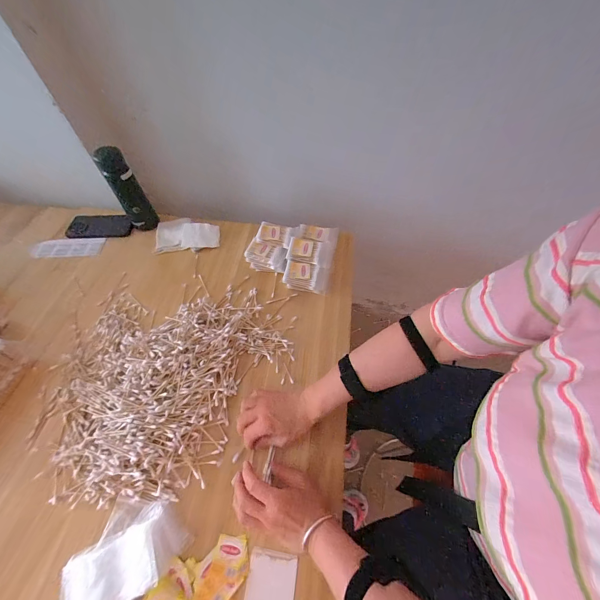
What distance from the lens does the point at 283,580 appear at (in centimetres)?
35.1

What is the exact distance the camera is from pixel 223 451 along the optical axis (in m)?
0.425

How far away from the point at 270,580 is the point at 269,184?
72.6 cm

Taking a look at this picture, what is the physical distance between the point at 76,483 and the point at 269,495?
0.287 metres

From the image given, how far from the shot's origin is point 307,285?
1.804 ft

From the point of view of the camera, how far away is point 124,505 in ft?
1.264

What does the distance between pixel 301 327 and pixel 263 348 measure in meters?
0.085

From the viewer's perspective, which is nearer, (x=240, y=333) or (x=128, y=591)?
(x=128, y=591)

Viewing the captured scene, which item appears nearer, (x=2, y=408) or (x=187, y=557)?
(x=187, y=557)

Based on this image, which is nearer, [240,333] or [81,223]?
[240,333]

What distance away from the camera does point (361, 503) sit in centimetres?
70.3

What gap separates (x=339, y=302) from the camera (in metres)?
0.551

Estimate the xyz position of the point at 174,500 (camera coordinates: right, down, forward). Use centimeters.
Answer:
(-17.7, 28.2, 38.9)

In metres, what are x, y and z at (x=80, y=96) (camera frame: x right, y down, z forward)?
(-0.445, -0.412, 0.557)

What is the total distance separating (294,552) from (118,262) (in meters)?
0.631

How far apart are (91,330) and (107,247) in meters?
0.213

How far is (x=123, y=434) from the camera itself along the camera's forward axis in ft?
1.346

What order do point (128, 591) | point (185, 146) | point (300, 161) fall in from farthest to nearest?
point (185, 146) > point (300, 161) > point (128, 591)

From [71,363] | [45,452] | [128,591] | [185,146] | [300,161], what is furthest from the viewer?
[185,146]

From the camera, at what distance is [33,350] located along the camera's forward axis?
1.607 feet

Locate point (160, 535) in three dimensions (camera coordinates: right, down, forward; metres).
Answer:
(-0.186, 0.312, 0.365)

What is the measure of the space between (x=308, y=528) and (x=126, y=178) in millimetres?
697

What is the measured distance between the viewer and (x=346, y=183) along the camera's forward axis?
59.8 cm
